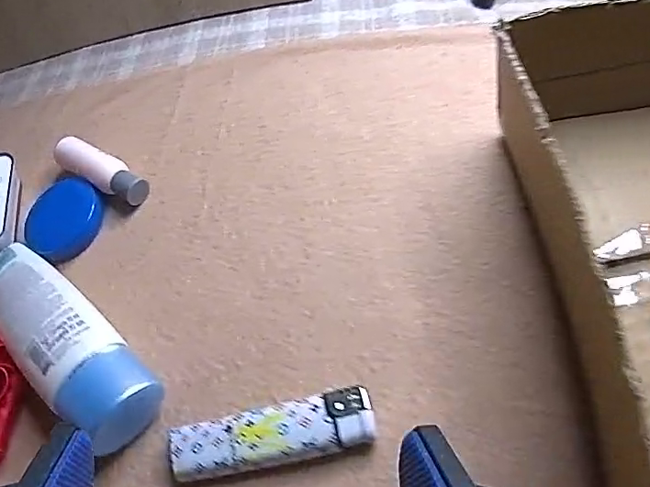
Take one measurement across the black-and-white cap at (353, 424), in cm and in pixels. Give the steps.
True size ≈ 2.2 cm
Edge pixels: (343, 389), (359, 445)
Size in the image = √((359 - 343)² + (445 - 389)²) = 58 px
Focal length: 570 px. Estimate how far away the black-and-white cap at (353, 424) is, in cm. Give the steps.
Distance from the camera = focal length · true size / size in the image = 570 · 2.2 / 58 = 21.6 cm
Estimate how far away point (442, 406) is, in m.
0.202
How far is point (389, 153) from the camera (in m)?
0.262
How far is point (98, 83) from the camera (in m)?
0.374
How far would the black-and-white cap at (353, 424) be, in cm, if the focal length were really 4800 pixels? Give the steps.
Distance from the camera = focal length · true size / size in the image = 4800 · 2.2 / 58 = 182.1 cm
